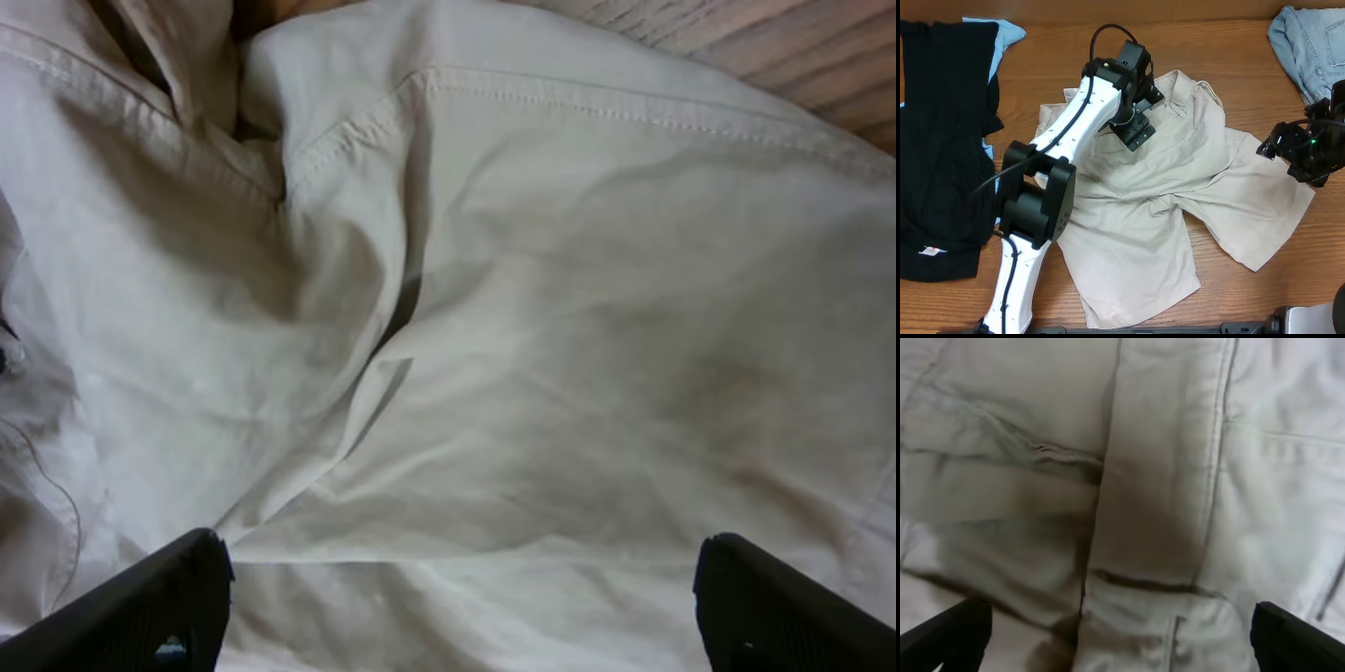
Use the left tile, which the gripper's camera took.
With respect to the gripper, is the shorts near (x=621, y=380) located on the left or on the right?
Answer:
My answer: right.
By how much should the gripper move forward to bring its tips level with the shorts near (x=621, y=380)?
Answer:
Close to 8.1 centimetres.
